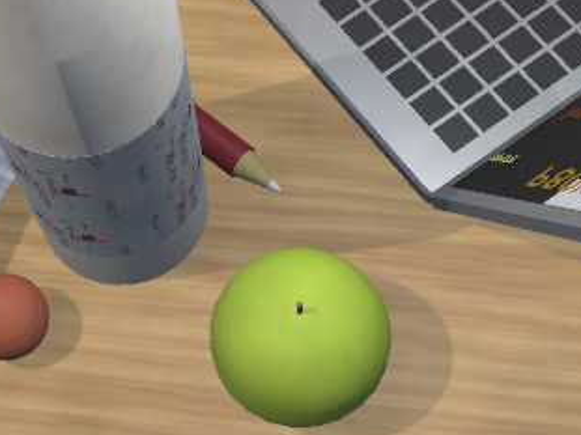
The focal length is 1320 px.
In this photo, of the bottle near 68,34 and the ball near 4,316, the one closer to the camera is the bottle.
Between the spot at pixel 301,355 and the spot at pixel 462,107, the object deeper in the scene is the spot at pixel 462,107.
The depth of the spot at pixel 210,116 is 0.68 meters.
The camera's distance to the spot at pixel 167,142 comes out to 0.55 meters.
